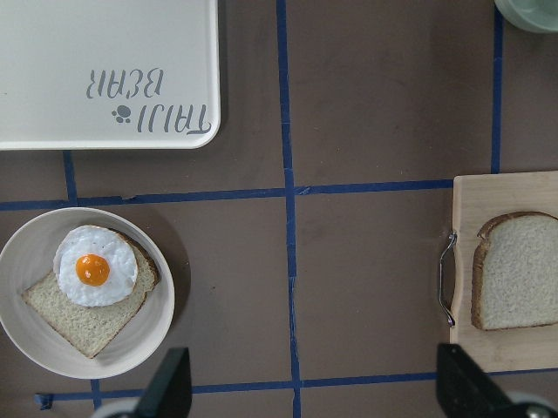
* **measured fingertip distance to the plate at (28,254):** 42 centimetres.
